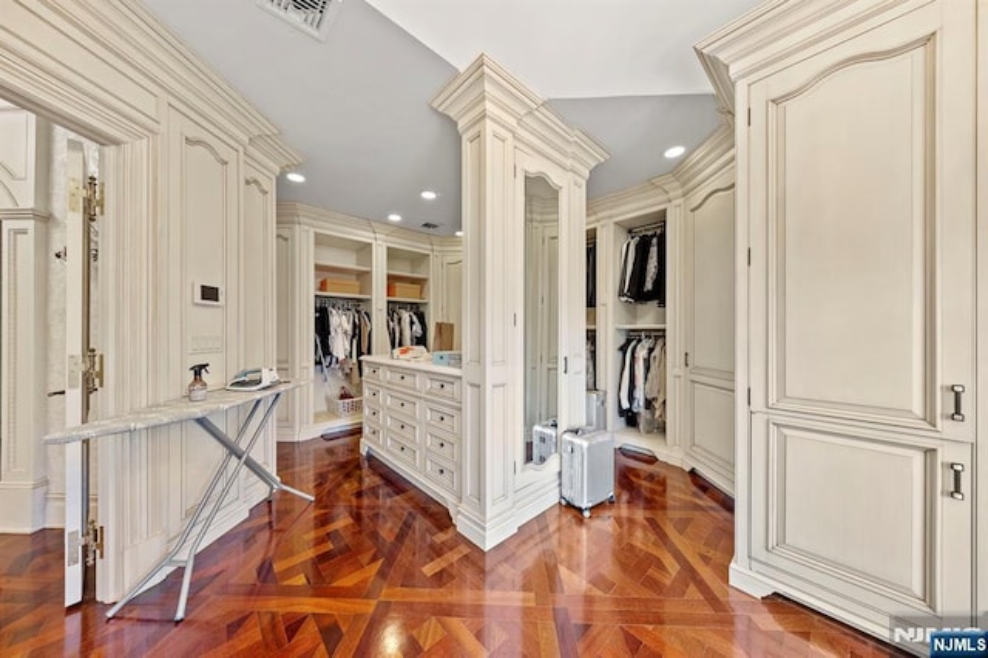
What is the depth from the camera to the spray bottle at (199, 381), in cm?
176.5
